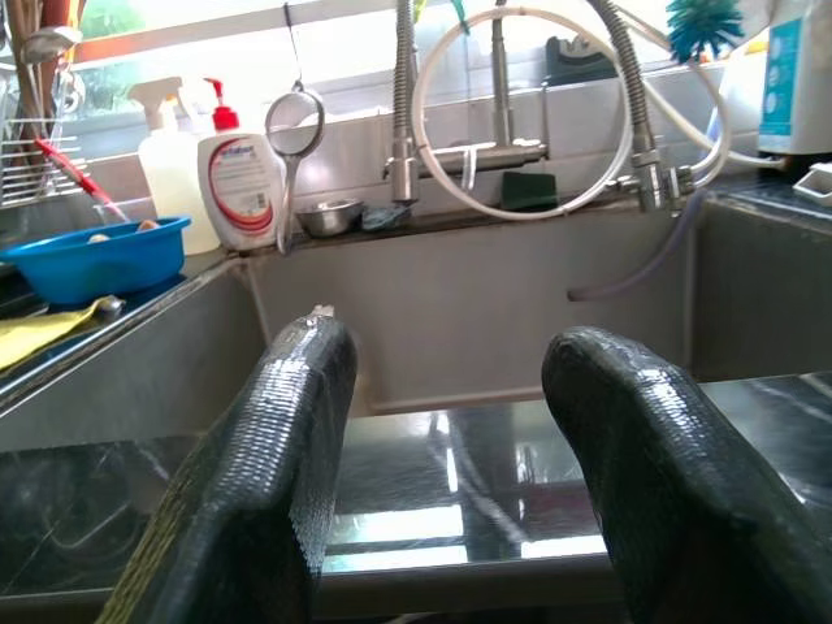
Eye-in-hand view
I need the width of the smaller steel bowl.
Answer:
3.9 cm
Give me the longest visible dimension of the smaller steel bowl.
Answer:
7.0 cm
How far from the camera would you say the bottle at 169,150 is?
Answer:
60.0 cm
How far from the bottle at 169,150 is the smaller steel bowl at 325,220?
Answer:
19.8 cm
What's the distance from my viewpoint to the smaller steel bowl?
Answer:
60.3 cm
